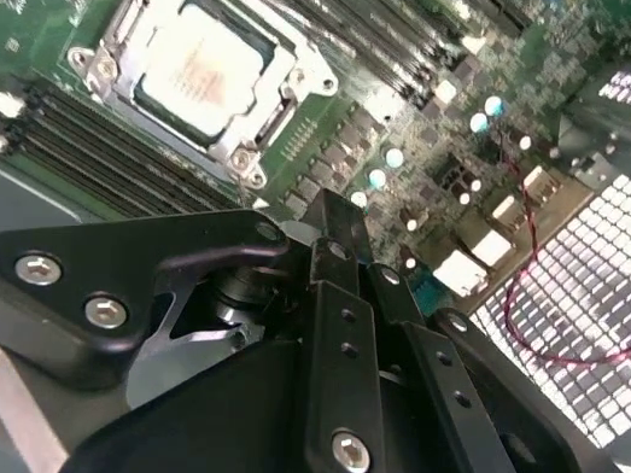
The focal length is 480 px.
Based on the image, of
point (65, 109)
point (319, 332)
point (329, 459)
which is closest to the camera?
point (329, 459)

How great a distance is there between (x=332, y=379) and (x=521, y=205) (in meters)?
0.190

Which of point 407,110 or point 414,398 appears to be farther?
point 407,110

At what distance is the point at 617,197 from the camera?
20.1 cm

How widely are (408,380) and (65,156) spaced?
20.0cm

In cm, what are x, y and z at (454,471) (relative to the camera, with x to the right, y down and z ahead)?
(2.1, 3.5, 7.1)

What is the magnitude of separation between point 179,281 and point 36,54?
172 millimetres

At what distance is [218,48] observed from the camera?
202 millimetres

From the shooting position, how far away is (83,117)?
0.215 metres

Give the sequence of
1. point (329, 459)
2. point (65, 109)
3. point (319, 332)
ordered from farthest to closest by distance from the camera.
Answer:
point (65, 109) > point (319, 332) > point (329, 459)

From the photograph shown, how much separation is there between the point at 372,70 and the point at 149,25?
0.322ft

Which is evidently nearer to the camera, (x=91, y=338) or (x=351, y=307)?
(x=91, y=338)

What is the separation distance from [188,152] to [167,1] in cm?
6.6

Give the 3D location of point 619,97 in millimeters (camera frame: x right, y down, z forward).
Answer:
(127, -58, 202)

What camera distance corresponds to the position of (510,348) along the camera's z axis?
20.4cm

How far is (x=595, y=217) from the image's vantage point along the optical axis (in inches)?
8.07

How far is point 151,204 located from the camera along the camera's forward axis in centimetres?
23.8

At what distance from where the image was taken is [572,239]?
0.209 m

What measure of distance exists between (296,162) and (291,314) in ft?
0.447

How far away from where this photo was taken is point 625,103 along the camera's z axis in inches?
7.79

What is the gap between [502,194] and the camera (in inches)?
9.35

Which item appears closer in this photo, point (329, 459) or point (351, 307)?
point (329, 459)

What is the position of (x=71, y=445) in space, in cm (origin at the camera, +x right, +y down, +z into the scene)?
(-3.2, 2.8, 6.2)
